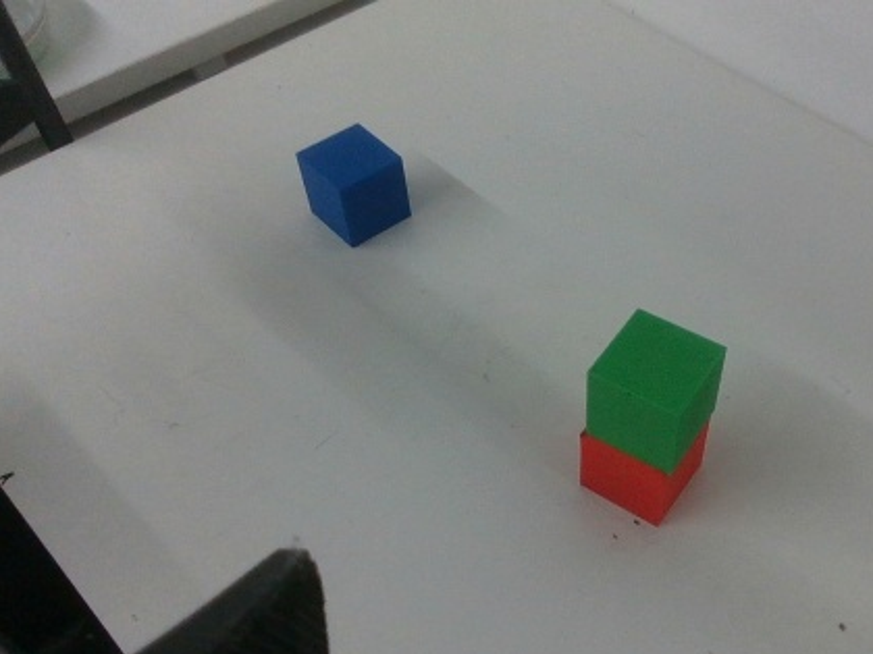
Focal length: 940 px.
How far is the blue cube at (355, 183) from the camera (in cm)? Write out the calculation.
Actual size ≈ 7.0 cm
Edge pixels: (331, 134), (379, 231)
Apparent size = √((379 - 331)² + (231 - 134)²) = 108 px
Depth = focal length · actual size / apparent size = 940 · 7.0 / 108 = 60.9 cm
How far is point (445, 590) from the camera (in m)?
0.479
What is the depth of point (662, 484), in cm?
47.6
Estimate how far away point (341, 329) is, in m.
0.589
